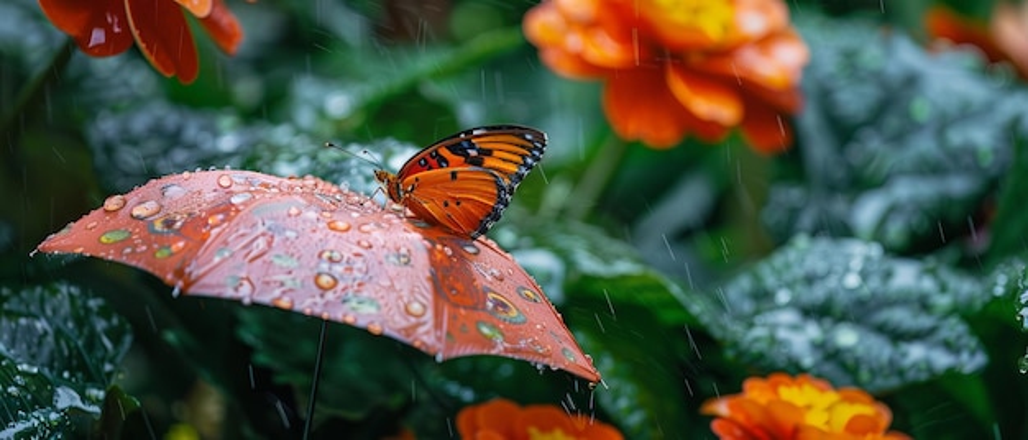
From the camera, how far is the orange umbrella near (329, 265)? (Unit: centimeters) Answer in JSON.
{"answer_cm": 47.3}
